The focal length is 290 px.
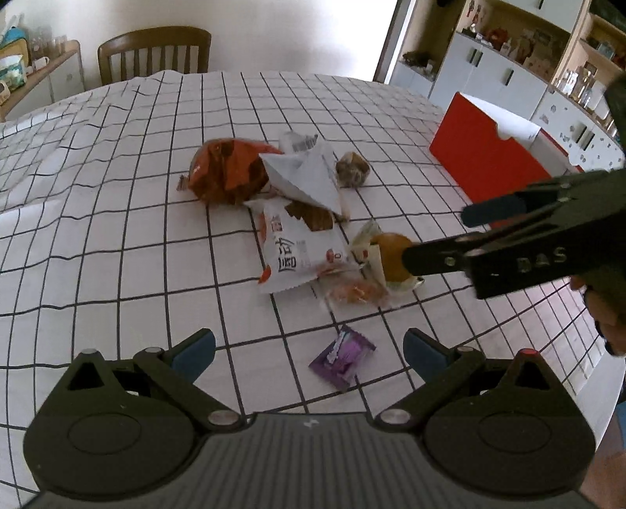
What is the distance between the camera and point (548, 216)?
3.73 inches

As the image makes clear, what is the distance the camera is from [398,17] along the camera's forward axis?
2.065 meters

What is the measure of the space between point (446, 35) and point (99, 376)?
3303 millimetres

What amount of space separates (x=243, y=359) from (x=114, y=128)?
0.352 metres

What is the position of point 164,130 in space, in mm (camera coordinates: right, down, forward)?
(-183, -165, 310)

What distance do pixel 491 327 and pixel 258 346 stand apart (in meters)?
0.202

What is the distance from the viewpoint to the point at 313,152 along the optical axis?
222mm

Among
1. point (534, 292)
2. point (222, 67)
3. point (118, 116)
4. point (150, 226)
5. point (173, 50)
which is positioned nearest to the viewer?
point (150, 226)

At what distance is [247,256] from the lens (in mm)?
223

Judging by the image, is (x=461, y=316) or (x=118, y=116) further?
(x=118, y=116)

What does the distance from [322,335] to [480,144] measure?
310 millimetres

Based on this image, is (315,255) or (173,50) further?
(173,50)

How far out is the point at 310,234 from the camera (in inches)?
8.39

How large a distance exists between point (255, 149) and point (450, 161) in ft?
0.944

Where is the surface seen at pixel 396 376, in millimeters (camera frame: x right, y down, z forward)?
(60, 79, 186)

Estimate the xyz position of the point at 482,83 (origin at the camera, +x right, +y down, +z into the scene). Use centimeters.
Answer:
(131.7, -135.9, 163.7)

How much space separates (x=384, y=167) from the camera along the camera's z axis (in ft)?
1.110

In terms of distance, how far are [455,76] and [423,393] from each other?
2.653 meters

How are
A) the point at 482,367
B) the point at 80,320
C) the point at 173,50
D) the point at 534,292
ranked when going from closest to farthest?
the point at 482,367 < the point at 80,320 < the point at 534,292 < the point at 173,50

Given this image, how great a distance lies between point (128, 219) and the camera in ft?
0.726

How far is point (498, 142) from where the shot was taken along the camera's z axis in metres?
0.279

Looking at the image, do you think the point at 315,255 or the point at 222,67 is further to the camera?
the point at 222,67

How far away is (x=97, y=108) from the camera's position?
32.8 centimetres
